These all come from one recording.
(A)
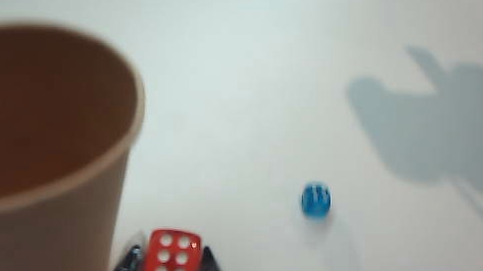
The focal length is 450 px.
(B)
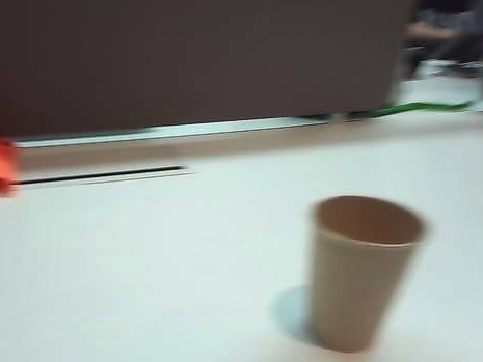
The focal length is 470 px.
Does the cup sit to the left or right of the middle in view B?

right

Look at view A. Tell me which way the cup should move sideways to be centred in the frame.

right

